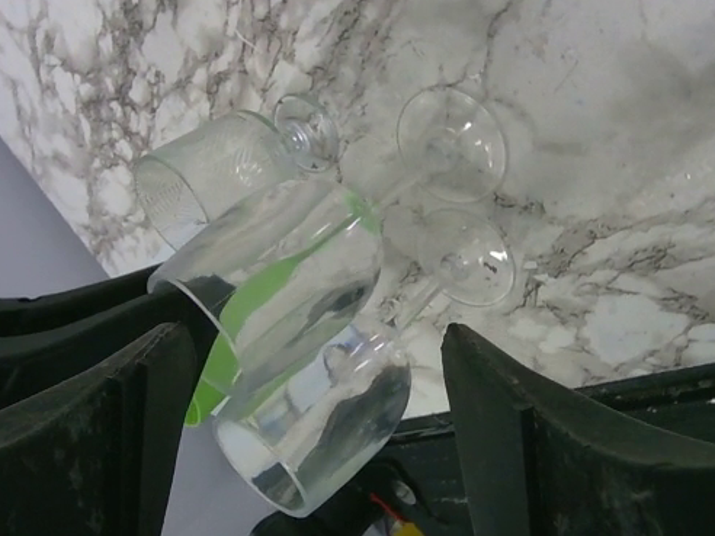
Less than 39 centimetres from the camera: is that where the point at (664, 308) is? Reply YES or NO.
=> YES
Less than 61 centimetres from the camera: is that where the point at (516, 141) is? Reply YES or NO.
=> YES
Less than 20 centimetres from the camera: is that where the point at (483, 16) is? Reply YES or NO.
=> NO
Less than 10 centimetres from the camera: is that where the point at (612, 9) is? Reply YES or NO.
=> NO
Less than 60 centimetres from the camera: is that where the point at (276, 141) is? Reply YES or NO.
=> YES
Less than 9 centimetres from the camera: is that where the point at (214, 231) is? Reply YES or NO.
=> NO
